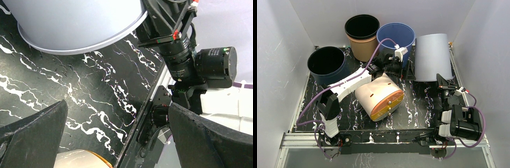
Measured sideways from the fingers, the position of the bin @ (73, 19) is 5.4 cm left.
